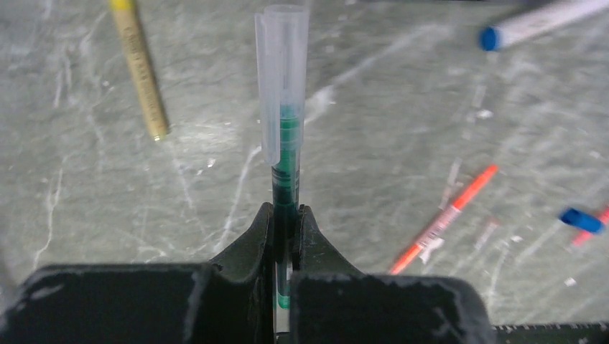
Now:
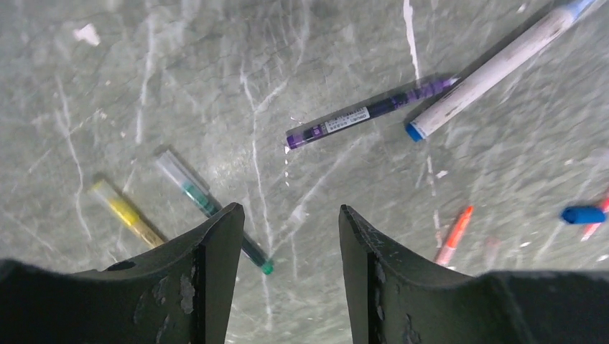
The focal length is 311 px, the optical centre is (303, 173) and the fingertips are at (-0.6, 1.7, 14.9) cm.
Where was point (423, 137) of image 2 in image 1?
[497, 46]
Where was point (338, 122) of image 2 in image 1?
out of view
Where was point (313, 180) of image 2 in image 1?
[359, 58]
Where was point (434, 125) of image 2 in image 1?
[516, 34]
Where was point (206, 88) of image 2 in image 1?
out of view
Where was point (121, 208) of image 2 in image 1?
out of view
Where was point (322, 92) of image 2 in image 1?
out of view
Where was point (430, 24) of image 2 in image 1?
out of view
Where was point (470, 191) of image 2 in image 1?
[499, 149]
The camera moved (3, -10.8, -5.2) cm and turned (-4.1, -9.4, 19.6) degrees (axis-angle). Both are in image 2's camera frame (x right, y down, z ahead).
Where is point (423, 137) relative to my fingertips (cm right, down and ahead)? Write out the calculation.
Same point in image 1: (497, 46)
Lens distortion: small
With the camera's turn undone = (497, 46) rotated by (4.1, 9.4, -19.6) degrees = (516, -75)
Shift in y = -75 - 137 = -212 px
Pixels from centre = -75 - 173 = -248 px
Depth = (focal length * move down - pixels from centre * move ahead) / shift = (311 * (-10.8) - (-248) * (-5.2)) / (-212) = (-3358.8 - 1289.6) / (-212) = -4648.4 / (-212) = 21.9 cm
Right of the camera = (x - centre x) * depth / focal length = (423 - 303) * 21.9 / 311 = 8.5 cm
Down from the camera = (y - centre y) * depth / focal length = (137 - 173) * 21.9 / 311 = -2.5 cm
Offset = (right, down, depth) - fingertips = (8.5, -2.5, 21.9) - (-0.6, 1.7, 14.9) = (9.1, -4.2, 7.0) cm
If I closed now, would that point be between the fingertips? no
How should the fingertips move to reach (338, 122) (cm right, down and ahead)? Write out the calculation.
Same point in image 1: out of view, so can't triangulate
Depth by eye ≈ 20.9 cm
Right of the camera = (x - centre x) * depth / focal length = (338 - 303) * 20.9 / 311 = 2.4 cm
Down from the camera = (y - centre y) * depth / focal length = (122 - 173) * 20.9 / 311 = -3.4 cm
Offset = (right, down, depth) - fingertips = (2.4, -3.4, 20.9) - (-0.6, 1.7, 14.9) = (3.0, -5.1, 6.0) cm
If I closed now, would that point be between the fingertips? no
